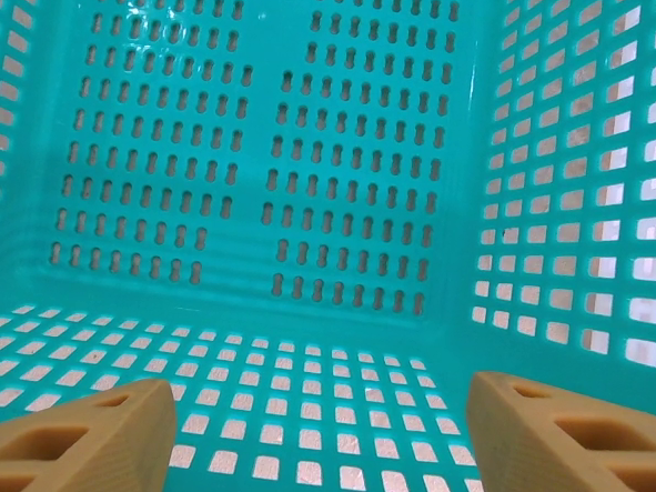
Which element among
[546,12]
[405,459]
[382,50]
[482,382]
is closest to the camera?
[482,382]

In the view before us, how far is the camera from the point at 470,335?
18.2cm

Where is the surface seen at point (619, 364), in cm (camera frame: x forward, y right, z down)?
(11.9, 7.9, 3.2)

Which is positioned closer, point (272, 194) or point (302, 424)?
point (302, 424)

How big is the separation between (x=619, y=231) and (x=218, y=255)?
0.477 ft

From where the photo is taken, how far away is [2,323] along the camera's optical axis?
0.16 m

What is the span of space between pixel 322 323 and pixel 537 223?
0.310 feet

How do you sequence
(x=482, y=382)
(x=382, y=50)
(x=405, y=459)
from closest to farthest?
(x=482, y=382), (x=405, y=459), (x=382, y=50)

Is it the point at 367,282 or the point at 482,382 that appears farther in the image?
the point at 367,282

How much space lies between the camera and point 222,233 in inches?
7.40

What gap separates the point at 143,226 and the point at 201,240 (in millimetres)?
26

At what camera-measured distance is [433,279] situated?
0.638ft

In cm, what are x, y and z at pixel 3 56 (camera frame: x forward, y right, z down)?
(16.6, -13.0, -7.6)

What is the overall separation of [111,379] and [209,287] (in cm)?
5.7

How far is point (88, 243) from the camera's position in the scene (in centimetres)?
18.3

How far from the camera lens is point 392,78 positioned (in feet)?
0.64

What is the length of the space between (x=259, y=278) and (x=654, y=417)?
14.4 cm

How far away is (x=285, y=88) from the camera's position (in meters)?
0.20

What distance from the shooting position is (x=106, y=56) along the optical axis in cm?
18.8

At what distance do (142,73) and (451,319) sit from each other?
17.5 centimetres

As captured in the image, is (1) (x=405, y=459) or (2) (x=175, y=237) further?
(2) (x=175, y=237)

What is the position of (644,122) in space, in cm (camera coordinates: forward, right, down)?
(12.1, 8.8, -3.4)

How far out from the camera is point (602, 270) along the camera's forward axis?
0.13 meters
